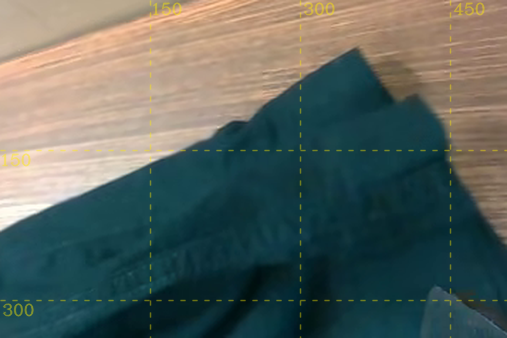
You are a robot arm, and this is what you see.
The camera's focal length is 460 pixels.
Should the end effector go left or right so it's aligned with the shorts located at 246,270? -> right
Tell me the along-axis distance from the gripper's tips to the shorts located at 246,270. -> around 10 centimetres
